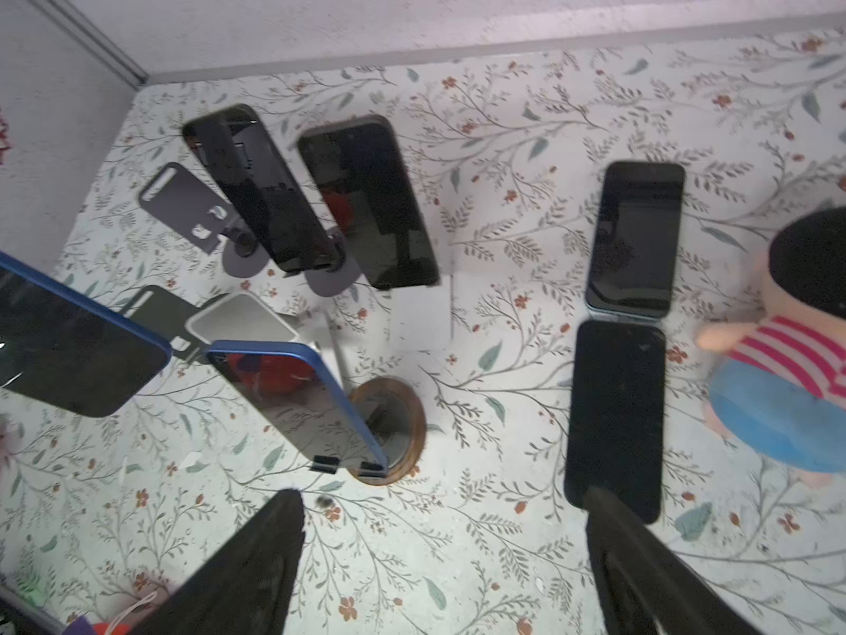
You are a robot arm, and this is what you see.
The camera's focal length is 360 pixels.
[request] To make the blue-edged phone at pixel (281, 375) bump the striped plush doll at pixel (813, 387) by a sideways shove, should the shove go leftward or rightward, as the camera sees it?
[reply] rightward
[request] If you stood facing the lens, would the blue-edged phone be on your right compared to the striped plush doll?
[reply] yes
